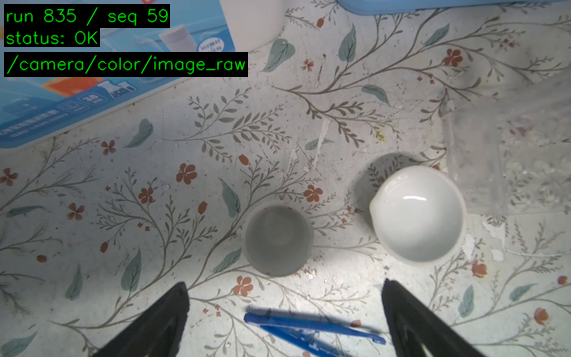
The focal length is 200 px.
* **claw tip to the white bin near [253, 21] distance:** 16 centimeters.
